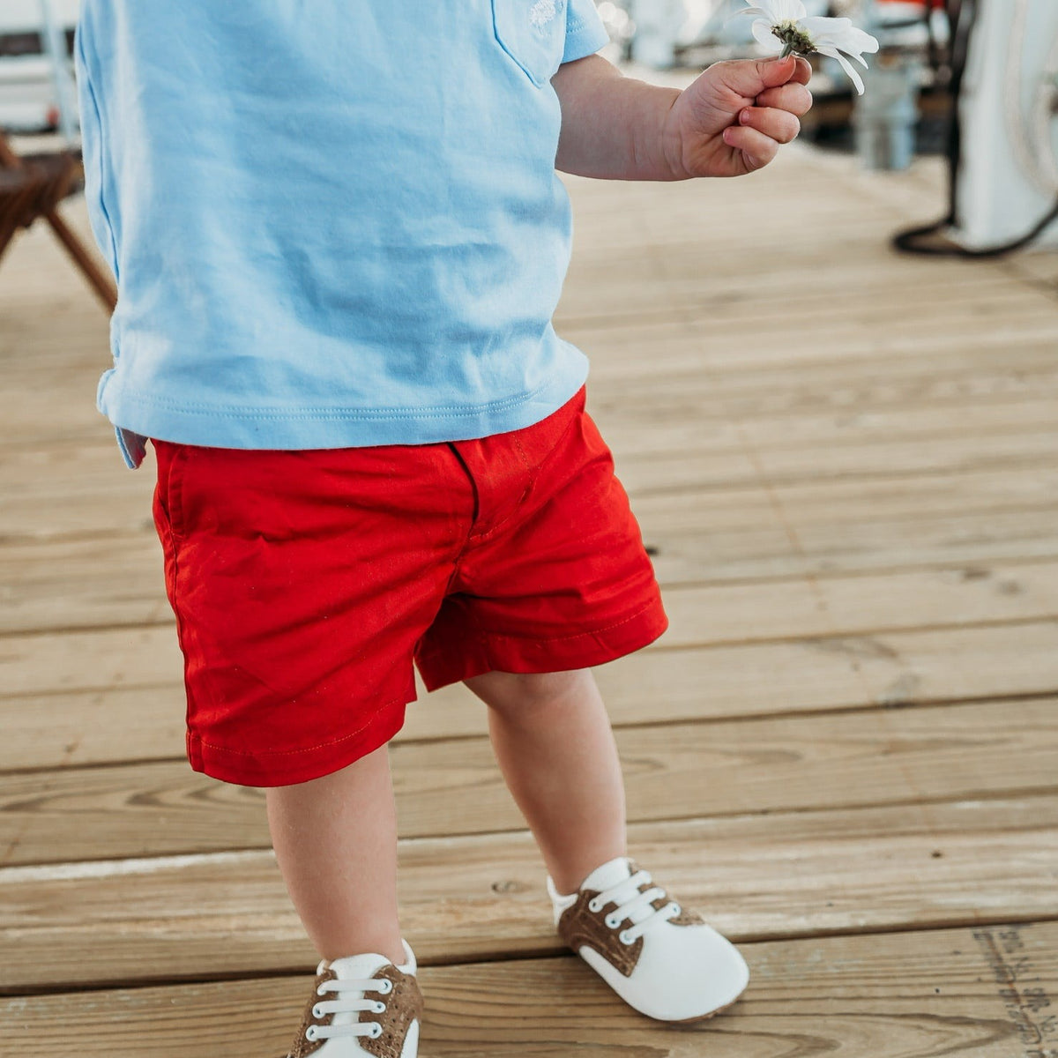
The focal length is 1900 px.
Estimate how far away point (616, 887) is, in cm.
109.4
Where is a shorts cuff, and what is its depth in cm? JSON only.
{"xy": [540, 650], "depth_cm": 102.5}
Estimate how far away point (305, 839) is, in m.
0.99
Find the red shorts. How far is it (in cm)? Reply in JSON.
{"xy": [386, 583], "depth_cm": 95.0}
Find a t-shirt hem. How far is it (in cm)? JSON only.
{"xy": [324, 422], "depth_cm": 91.8}
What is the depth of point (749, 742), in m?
1.28
